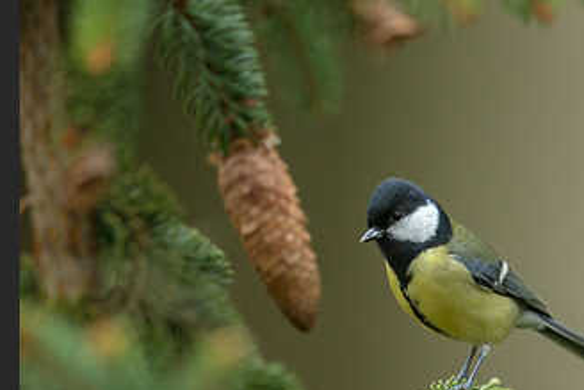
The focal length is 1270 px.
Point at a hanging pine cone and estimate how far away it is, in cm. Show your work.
Location: (271, 227)
Opposite edges: (239, 141), (310, 328)
Apparent span = sqrt((310 - 239)^2 + (328 - 141)^2) = 200 px
Physical span: about 10.0 cm
Distance from the camera = focal length * physical span / apparent span = 1270 * 10.0 / 200 = 63.5 cm
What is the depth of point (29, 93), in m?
0.62
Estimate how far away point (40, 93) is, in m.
0.62
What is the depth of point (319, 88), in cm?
79.1
